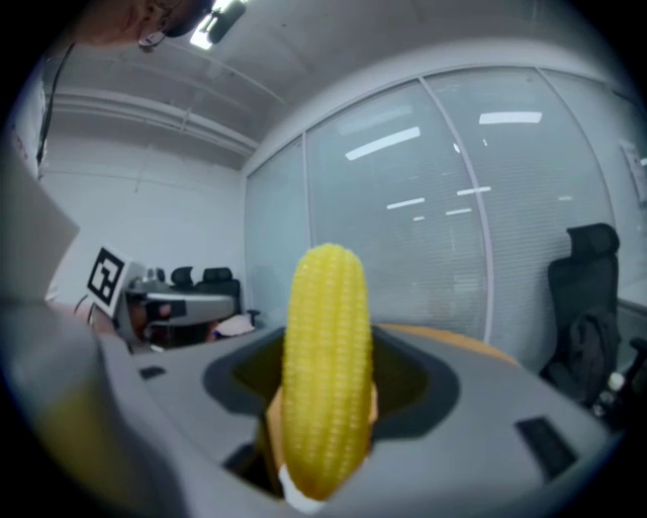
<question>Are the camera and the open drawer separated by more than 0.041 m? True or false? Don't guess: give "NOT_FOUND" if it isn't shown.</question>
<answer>NOT_FOUND</answer>
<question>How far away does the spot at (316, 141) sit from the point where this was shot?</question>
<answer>about 1.14 m</answer>
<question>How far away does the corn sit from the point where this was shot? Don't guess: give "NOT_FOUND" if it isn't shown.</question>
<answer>about 0.06 m</answer>
